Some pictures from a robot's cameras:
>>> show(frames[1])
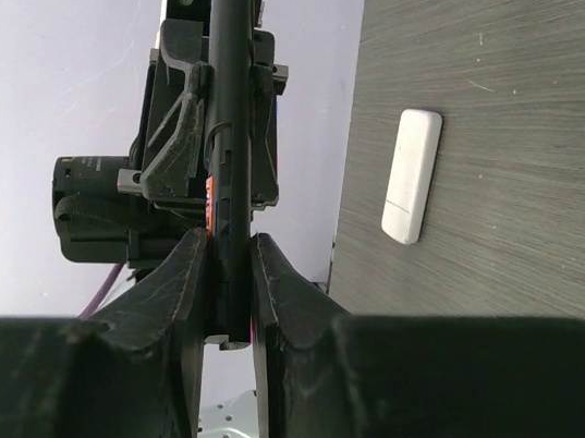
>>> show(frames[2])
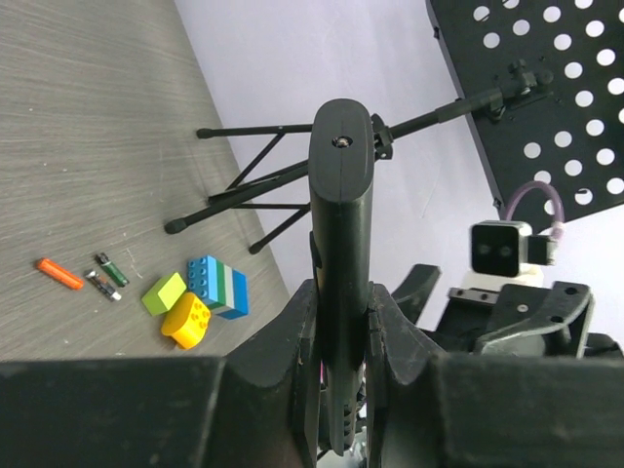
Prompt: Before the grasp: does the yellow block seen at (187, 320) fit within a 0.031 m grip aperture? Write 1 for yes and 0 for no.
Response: 0

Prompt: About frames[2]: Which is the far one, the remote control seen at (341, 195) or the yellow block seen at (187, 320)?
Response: the yellow block

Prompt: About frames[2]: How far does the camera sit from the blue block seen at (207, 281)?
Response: 0.558 m

